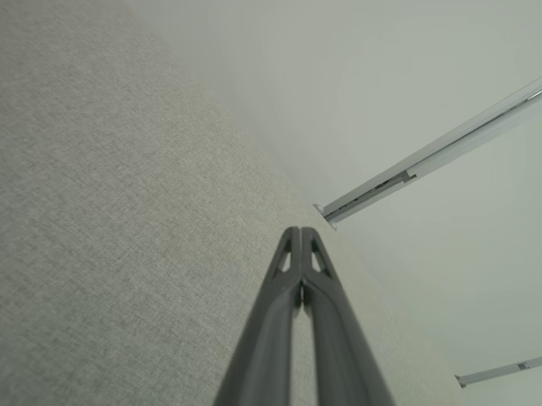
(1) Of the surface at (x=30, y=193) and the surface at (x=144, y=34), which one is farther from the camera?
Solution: the surface at (x=144, y=34)
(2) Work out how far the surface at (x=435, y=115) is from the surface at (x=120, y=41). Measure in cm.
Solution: 60.2 cm
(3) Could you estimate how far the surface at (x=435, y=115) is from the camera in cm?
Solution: 58.8 cm
